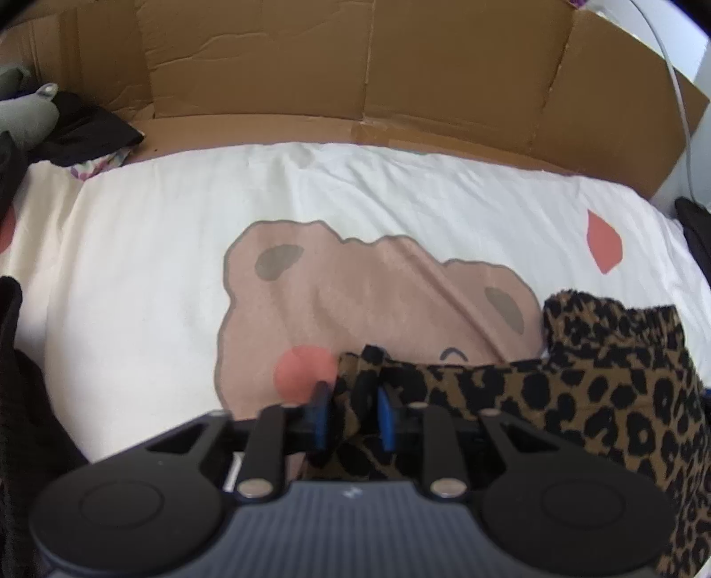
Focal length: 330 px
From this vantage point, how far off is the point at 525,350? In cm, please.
Roughly 19.5 cm.
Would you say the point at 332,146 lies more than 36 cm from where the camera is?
No
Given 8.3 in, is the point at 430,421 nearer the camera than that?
Yes
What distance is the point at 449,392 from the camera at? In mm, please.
153 mm or so.
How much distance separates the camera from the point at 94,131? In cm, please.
It's about 24.5 cm away.
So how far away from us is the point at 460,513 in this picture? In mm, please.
51 mm, roughly.
